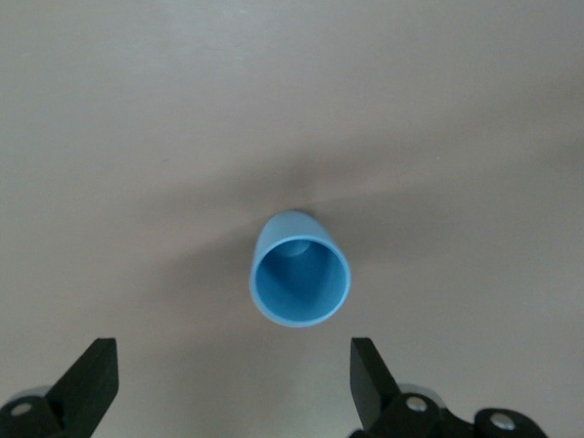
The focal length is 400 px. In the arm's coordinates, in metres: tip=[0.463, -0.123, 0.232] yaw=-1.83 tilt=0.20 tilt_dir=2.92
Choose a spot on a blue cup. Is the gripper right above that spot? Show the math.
Blue cup: at (301, 269)
Spot straight below the gripper: (247, 190)
Offset right in the picture ≈ 0.053 m
Offset up in the picture ≈ -0.078 m
Picture right, in the arm's axes = (cos(yaw), sin(yaw)) = (cos(-1.83), sin(-1.83)) = (-0.256, -0.967)
Picture up, in the arm's axes = (-sin(yaw), cos(yaw)) = (0.967, -0.256)
Move = offset right × picture right + offset up × picture up = 0.053 × (-0.256, -0.967) + (-0.078) × (0.967, -0.256) = (-0.089, -0.031) m
Goal = tip + move = (0.463, -0.123) + (-0.089, -0.031) = (0.374, -0.154) m
Length of the move = √((-0.089)² + (-0.031)²) = 0.094 m
Lined up (within 0.02 m)? 0.094 ≥ 0.02, so no
